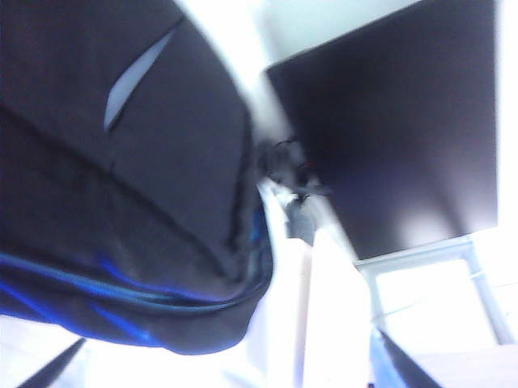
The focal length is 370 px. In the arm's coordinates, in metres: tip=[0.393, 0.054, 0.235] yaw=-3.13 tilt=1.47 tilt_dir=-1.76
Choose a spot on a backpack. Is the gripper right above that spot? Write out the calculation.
Backpack: at (135, 244)
Going straight down, the gripper lands at: (20, 386)
Error right in the picture ≈ 0.021 m
Error up in the picture ≈ 0.075 m
Picture right, in the arm's axes = (cos(yaw), sin(yaw)) = (cos(-3.13), sin(-3.13)) = (-1.000, -0.012)
Picture up, in the arm's axes = (-sin(yaw), cos(yaw)) = (0.012, -1.000)
Move = error right * picture right + error up * picture up = 0.021 * (-1.000, -0.012) + 0.075 * (0.012, -1.000) = (-0.020, -0.075) m
New position = tip + move = (0.393, 0.054) + (-0.020, -0.075) = (0.373, -0.021) m
Length of the move = sqrt((-0.020)^2 + (-0.075)^2) = 0.078 m
Lined up (within 0.02 m)? 0.078 >= 0.02, so no
